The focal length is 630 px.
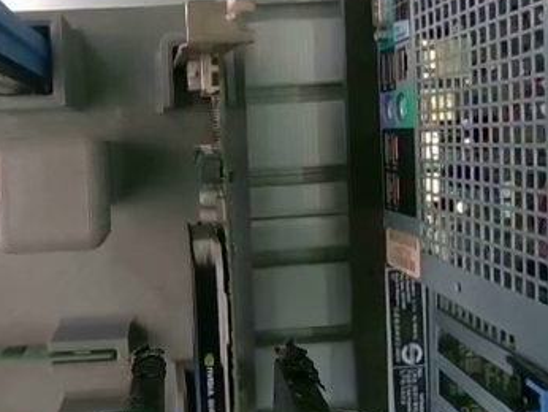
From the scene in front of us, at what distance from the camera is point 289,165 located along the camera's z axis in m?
0.306

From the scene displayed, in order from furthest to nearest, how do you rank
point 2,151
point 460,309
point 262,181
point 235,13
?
1. point 262,181
2. point 460,309
3. point 235,13
4. point 2,151

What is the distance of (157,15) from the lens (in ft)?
0.932

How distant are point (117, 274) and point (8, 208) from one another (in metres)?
0.149

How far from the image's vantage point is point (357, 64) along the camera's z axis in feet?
0.941

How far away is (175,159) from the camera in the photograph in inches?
11.47

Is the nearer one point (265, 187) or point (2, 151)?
point (2, 151)

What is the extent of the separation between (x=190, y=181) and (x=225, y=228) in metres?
0.078

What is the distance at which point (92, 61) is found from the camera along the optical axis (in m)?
0.280

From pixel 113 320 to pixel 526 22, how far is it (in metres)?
0.214

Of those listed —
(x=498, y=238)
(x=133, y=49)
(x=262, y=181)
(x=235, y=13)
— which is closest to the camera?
(x=235, y=13)

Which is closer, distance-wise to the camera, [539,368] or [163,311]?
[539,368]

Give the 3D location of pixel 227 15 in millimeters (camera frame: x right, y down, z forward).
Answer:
(-13, -53, 170)

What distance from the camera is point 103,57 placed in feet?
0.923

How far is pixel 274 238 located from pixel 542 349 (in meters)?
0.149

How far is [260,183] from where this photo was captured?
1.001 feet

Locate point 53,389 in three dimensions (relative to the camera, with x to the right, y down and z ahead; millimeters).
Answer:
(-106, 88, 291)

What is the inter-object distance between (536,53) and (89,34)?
192mm

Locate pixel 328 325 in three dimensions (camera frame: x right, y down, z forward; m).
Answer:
(0.026, 0.059, 0.317)

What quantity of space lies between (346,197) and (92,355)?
0.141 m

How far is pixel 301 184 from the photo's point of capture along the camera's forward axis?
30.8 centimetres

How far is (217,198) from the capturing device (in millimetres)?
222

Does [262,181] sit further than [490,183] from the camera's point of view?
Yes
